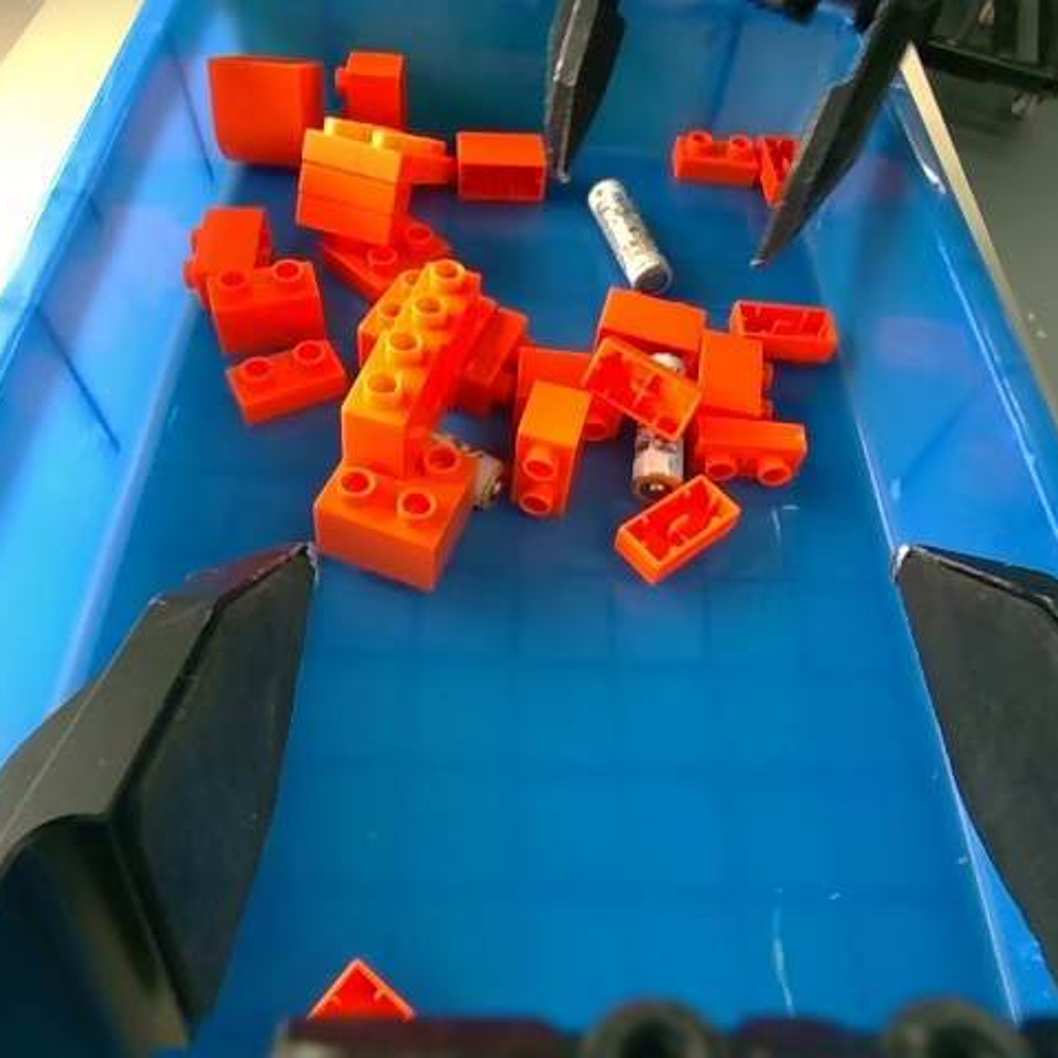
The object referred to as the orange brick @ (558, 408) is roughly 0.034 m long.
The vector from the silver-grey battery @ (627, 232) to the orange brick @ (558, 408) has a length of 0.096 m.
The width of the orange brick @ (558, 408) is 0.015 m.
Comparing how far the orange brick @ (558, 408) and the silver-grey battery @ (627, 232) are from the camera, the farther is the silver-grey battery.
